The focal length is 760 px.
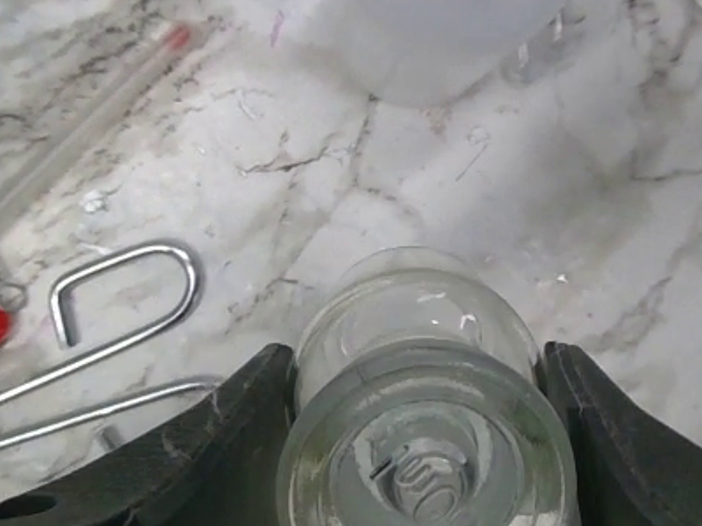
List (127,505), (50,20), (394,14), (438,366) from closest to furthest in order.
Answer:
(127,505) → (438,366) → (394,14) → (50,20)

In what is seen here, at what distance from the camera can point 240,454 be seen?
0.10 metres

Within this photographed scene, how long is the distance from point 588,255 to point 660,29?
0.284ft

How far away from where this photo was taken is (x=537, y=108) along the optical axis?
0.26m

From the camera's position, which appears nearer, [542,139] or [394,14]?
[394,14]

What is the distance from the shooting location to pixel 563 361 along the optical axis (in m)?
0.12

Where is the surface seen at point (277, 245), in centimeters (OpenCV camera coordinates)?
(-2.4, -0.6, 26.6)

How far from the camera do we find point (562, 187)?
266 millimetres

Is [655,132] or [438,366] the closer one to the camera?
[438,366]

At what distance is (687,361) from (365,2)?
7.38 inches

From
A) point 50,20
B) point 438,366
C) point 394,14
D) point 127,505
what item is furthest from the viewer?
point 50,20

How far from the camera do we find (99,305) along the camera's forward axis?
26.5 cm

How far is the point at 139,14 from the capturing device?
0.26 m

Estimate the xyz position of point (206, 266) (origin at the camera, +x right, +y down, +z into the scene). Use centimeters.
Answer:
(-4.7, 0.1, 26.6)

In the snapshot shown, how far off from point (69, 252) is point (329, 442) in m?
0.19

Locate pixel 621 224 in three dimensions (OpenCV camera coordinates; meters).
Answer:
(0.099, -0.014, 0.268)

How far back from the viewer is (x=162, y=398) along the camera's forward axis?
0.27 m

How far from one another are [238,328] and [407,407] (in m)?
0.17

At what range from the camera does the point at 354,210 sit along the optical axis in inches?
10.45

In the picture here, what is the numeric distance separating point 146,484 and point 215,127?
19.2 cm

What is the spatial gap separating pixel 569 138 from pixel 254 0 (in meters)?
0.12

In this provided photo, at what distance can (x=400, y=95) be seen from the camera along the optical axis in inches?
9.57

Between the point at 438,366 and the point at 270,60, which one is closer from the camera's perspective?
the point at 438,366
